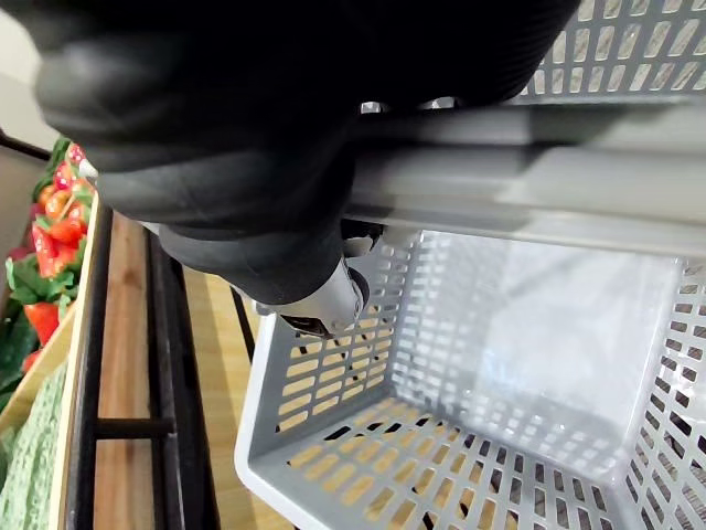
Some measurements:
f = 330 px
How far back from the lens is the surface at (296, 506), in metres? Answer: 0.200m
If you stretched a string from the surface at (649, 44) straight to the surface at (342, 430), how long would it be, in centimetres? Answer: 32.3cm
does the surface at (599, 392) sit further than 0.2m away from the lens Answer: yep
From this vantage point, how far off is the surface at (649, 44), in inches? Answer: 6.9in
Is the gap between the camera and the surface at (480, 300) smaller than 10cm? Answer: nope
